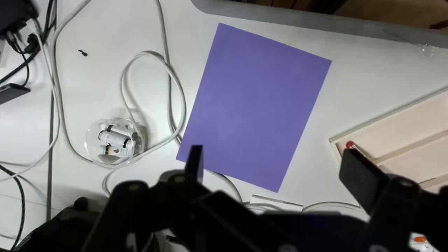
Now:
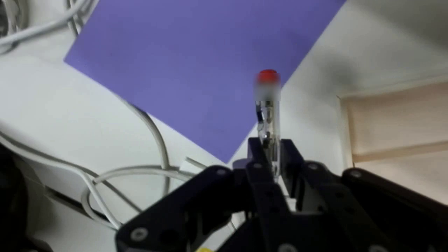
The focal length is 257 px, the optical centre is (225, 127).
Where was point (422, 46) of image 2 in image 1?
[365, 104]
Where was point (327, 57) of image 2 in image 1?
[317, 121]
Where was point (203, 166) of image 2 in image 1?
[264, 197]
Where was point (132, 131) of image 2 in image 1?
[217, 187]
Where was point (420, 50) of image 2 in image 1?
[365, 106]
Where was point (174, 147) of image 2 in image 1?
[244, 191]
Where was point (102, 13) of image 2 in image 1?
[190, 127]
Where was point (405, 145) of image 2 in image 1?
[376, 156]
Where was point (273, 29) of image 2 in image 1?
[284, 114]
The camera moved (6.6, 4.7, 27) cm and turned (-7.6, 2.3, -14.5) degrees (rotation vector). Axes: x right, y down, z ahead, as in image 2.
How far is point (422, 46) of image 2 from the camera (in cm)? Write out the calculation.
Same point in image 1: (365, 104)
Lens distortion: small
With the camera's turn undone = (365, 104) rotated by (7.6, -2.3, 14.5) degrees = (359, 105)
Parallax in x = 359 − 422 = -63 px
Pixels from centre = 359 − 225 = 134 px
Depth = (focal length × move right − pixels from centre × move ahead) ÷ parallax = (257 × 6.6 − 134 × 27) ÷ (-63) = (1696.2 − 3618) ÷ (-63) = -1921.8 ÷ (-63) = 30.5 cm
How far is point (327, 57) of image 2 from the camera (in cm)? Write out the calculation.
Same point in image 1: (317, 121)
Lens distortion: small
With the camera's turn undone = (317, 121) rotated by (7.6, -2.3, 14.5) degrees = (309, 109)
Parallax in y = 109 − 57 = 52 px
Pixels from centre = 109 − 127 = -18 px
Depth = (focal length × move down − pixels from centre × move ahead) ÷ parallax = (257 × 4.7 − (-18) × 27) ÷ 52 = (1207.9 − (-486)) ÷ 52 = 1693.9 ÷ 52 = 32.6 cm
